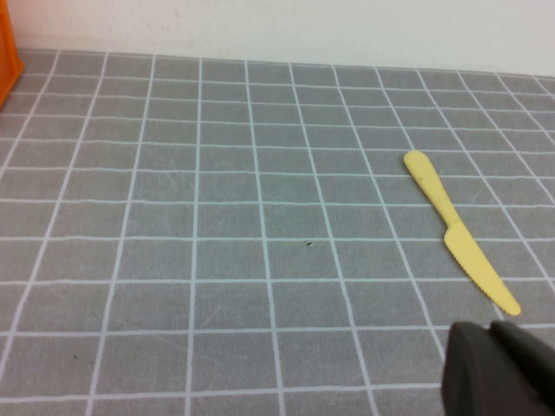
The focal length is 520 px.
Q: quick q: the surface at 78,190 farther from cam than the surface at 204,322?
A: Yes.
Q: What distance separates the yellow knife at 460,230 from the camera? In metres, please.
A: 0.423 m.
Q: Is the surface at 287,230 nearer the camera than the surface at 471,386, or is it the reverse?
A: The surface at 471,386.
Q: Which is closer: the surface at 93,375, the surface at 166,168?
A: The surface at 93,375.
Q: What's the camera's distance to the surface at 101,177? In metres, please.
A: 0.426 m.
